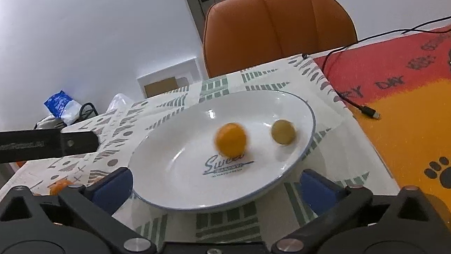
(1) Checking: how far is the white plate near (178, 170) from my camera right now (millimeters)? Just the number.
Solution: 295
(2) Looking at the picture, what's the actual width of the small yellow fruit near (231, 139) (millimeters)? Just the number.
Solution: 34
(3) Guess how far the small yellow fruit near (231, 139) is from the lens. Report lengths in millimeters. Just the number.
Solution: 269
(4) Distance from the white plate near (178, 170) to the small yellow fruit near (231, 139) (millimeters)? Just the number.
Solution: 75
